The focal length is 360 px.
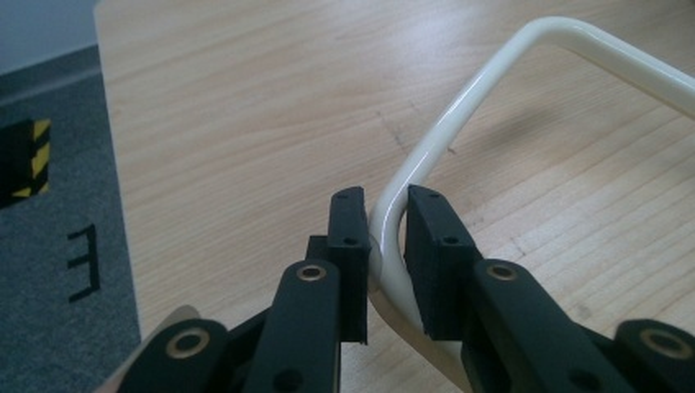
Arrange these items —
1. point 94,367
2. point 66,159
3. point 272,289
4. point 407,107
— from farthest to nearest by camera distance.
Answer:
point 66,159 > point 94,367 > point 407,107 > point 272,289

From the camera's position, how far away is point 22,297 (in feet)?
2.847

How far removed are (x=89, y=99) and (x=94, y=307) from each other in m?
0.750

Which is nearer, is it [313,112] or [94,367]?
[313,112]

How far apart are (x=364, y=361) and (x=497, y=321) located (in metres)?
0.090

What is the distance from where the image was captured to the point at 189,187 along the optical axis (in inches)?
7.50

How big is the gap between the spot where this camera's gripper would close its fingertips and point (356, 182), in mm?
71

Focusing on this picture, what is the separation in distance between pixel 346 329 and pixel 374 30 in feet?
0.759

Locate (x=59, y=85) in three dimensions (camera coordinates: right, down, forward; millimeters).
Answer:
(-1023, -392, 1249)

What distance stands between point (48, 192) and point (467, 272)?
1.301m

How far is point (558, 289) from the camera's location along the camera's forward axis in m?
0.144

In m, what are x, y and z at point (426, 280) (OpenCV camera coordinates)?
(0.018, 0.019, 0.080)

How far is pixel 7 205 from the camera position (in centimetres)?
100.8

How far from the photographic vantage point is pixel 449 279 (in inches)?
2.96

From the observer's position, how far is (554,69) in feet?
0.711

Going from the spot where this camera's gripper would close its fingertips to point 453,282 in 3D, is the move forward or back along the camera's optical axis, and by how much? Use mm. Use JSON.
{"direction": "back", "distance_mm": 38}

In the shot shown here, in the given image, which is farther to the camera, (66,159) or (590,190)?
(66,159)

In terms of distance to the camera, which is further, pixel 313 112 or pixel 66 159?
pixel 66 159

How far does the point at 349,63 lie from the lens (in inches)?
9.32

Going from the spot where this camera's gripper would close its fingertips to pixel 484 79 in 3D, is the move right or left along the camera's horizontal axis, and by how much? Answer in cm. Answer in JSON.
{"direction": "right", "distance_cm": 4.6}

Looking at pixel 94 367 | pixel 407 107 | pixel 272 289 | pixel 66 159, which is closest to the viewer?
pixel 272 289

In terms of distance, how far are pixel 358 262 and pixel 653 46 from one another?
261 millimetres

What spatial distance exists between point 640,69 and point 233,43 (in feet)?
0.798

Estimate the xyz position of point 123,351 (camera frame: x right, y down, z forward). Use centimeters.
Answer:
(-49.6, 34.1, 77.7)

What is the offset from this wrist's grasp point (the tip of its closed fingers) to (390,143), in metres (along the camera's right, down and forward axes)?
(0.013, -0.037, 0.081)

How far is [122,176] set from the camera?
0.199 metres

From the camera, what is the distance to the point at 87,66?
1253 millimetres
